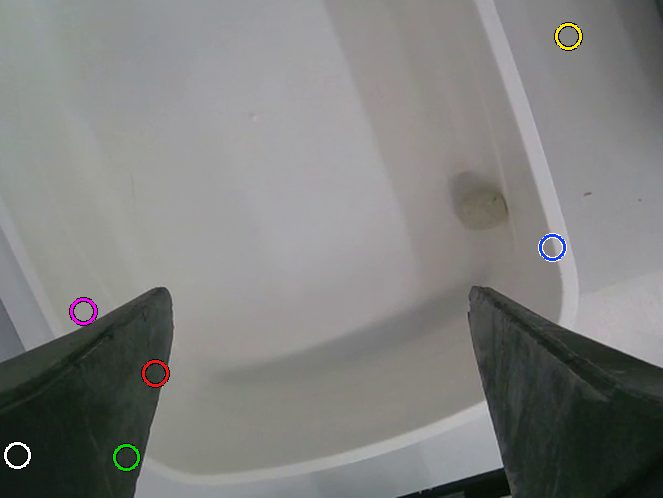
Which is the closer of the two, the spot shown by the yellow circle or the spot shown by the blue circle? the spot shown by the blue circle
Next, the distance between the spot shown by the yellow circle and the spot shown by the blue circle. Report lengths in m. roughly 0.158 m
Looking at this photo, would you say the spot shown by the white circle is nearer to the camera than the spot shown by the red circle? yep
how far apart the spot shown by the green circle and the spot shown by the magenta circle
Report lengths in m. roughly 0.277 m
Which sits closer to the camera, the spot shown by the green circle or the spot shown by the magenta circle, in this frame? the spot shown by the green circle
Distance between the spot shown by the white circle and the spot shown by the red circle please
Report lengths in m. roughly 0.059 m
